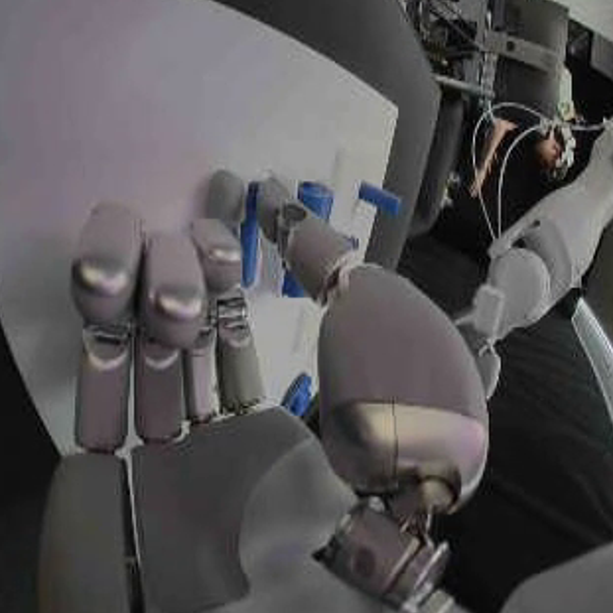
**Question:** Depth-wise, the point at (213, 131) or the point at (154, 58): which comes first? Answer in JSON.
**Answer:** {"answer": "point at (154, 58)"}

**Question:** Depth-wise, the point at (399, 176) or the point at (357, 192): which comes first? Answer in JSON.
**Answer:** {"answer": "point at (357, 192)"}

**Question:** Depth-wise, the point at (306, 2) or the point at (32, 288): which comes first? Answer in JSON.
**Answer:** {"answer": "point at (32, 288)"}

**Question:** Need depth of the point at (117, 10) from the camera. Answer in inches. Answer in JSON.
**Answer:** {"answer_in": 1.9}

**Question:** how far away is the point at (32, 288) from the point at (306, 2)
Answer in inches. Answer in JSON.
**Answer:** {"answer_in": 7.2}

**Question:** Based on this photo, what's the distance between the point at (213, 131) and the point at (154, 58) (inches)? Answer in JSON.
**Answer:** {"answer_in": 1.5}

